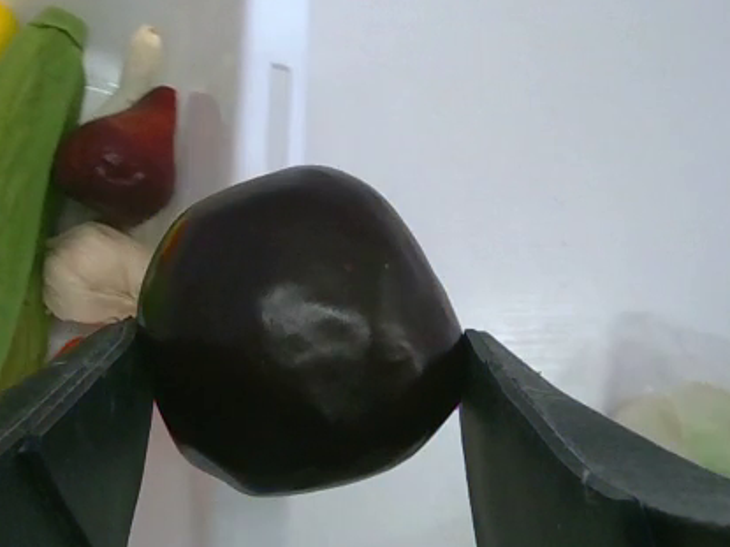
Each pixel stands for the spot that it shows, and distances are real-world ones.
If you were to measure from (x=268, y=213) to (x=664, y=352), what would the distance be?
0.402 m

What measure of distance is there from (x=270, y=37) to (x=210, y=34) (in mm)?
52

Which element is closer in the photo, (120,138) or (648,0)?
(120,138)

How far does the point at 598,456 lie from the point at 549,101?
436mm

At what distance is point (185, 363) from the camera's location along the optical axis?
0.130 meters

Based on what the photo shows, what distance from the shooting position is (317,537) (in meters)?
0.366

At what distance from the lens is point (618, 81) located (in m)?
0.519

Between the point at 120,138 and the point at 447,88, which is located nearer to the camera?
the point at 120,138

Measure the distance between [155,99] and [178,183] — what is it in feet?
0.132

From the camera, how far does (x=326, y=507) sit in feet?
1.220

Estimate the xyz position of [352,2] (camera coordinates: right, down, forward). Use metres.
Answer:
(-0.008, -0.160, 0.447)

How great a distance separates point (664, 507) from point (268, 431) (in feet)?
0.238

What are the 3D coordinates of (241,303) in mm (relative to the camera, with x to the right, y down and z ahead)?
(-21, 5, 127)

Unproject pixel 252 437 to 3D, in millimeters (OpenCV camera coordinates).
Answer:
(-19, 27, 126)

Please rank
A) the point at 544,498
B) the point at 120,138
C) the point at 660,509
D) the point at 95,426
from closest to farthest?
1. the point at 660,509
2. the point at 544,498
3. the point at 95,426
4. the point at 120,138

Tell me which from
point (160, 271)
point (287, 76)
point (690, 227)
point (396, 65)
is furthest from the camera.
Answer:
point (690, 227)

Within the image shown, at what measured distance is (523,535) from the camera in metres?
0.099

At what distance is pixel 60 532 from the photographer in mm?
99

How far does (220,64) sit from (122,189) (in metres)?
0.065

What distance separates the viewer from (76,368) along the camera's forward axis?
114 mm

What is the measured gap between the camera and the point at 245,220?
0.135 m

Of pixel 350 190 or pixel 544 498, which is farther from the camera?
pixel 350 190

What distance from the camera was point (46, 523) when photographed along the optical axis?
0.093 metres
